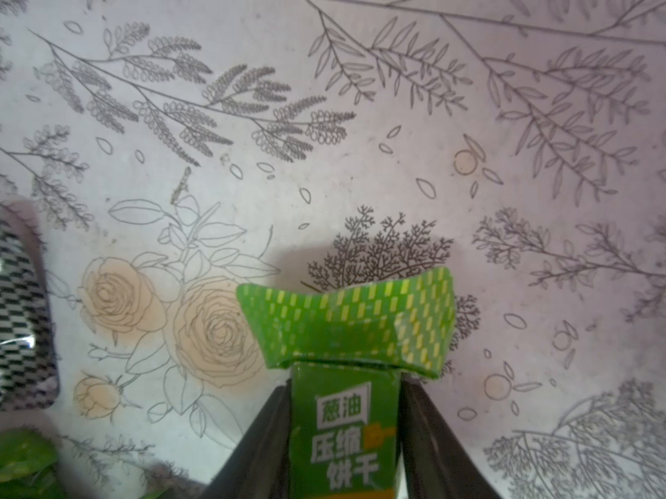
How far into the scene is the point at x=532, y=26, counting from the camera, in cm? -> 8.2 centimeters
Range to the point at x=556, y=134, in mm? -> 85 millimeters
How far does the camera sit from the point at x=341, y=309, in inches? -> 3.2 inches
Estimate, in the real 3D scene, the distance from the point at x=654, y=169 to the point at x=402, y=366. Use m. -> 0.098 meters
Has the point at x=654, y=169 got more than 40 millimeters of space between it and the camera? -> yes
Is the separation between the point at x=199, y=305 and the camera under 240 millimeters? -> yes
